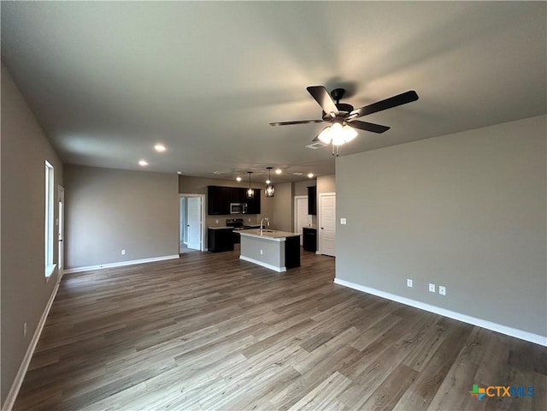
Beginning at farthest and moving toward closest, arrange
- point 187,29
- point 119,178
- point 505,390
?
point 119,178 → point 505,390 → point 187,29

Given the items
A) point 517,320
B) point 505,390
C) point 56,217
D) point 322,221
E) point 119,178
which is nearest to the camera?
point 505,390

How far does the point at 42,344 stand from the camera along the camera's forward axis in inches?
104

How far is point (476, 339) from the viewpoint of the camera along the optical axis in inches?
108

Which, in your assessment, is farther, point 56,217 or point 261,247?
point 261,247

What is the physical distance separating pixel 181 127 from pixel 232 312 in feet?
8.81

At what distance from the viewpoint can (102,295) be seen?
413 cm

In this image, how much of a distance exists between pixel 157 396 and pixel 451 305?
373 cm

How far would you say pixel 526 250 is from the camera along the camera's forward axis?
2760 millimetres

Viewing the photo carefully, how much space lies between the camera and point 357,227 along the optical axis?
174 inches

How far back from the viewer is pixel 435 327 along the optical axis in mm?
3031

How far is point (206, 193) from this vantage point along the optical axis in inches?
329

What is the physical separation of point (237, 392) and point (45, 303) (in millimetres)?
3254

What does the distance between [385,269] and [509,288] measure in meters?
1.52

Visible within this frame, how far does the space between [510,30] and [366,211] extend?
3123 mm

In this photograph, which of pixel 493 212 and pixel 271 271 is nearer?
pixel 493 212

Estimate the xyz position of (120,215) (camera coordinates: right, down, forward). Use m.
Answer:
(-4.06, 0.26, 6.21)

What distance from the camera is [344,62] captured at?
5.58ft

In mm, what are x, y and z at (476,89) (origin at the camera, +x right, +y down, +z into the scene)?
(1814, -1035, 2094)

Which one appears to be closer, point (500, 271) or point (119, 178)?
point (500, 271)

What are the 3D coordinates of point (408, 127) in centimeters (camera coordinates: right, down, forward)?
(175, -101, 304)

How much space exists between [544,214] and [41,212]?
19.8ft

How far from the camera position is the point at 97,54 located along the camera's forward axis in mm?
1616
